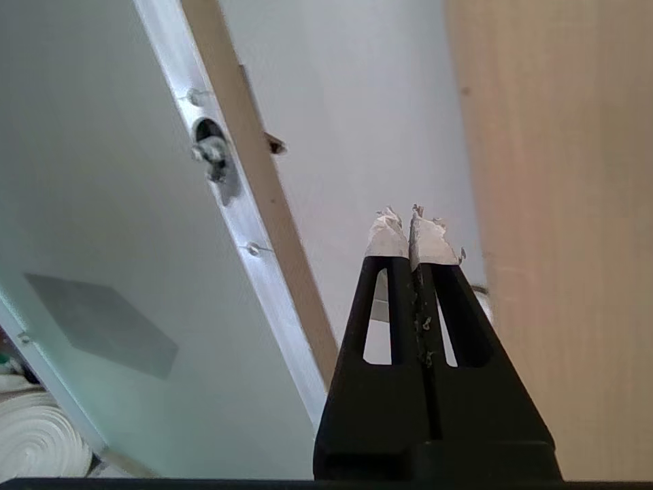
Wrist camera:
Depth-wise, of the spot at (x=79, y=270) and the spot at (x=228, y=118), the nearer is the spot at (x=228, y=118).
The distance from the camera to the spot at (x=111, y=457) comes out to 76 centimeters.
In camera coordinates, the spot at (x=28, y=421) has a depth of 70 centimeters.
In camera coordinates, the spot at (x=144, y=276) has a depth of 44 centimeters.
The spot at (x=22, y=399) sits 70 centimeters from the camera.
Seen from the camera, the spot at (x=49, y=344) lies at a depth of 65 centimeters.
